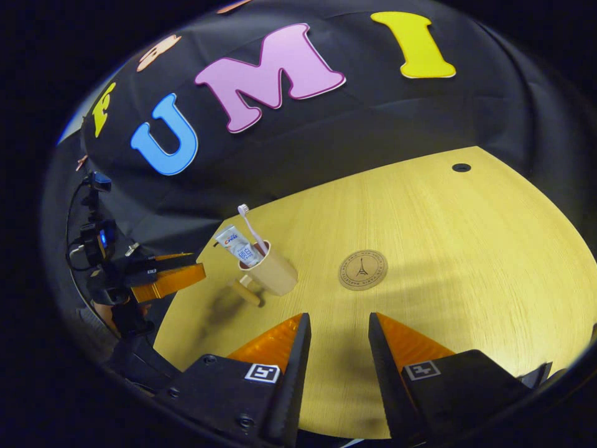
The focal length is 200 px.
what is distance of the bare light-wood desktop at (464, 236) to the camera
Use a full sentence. From where the picture was taken, the bare light-wood desktop at (464, 236) is about 25.0cm away.
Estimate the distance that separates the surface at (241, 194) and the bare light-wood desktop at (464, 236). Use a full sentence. The surface at (241, 194) and the bare light-wood desktop at (464, 236) are 72.8cm apart.
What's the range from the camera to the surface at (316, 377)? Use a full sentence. The distance between the lens and the surface at (316, 377) is 20.7cm.
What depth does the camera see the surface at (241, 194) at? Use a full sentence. The surface at (241, 194) has a depth from the camera of 75.4cm.
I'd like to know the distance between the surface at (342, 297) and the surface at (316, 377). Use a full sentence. Taking depth into account, the surface at (342, 297) and the surface at (316, 377) are 15.8cm apart.
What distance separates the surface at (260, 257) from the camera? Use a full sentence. The distance from the camera to the surface at (260, 257) is 37.7cm.
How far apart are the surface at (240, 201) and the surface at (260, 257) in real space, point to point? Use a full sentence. The real-world distance between the surface at (240, 201) and the surface at (260, 257) is approximately 47.3cm.
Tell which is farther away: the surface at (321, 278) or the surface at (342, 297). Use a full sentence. Depth comparison of the surface at (321, 278) and the surface at (342, 297): the farther is the surface at (321, 278).
